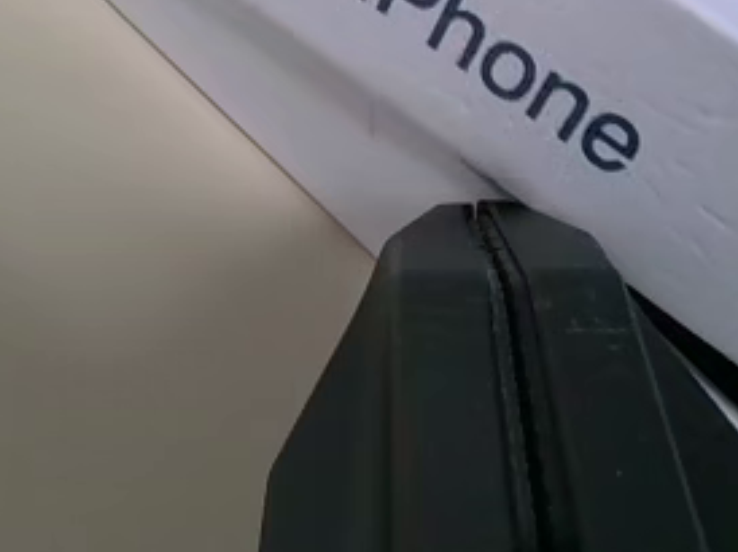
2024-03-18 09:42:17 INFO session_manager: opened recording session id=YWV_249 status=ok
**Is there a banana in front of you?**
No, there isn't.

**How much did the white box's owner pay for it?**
I can't tell from a photo.

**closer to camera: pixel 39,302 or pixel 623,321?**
pixel 623,321

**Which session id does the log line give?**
The session id in the log line is YWV_249.

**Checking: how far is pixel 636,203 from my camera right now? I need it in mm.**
83 mm

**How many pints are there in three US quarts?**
There are six US pints in three US quarts.

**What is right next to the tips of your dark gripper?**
A white box.

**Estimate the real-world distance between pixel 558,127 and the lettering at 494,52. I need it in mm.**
8 mm

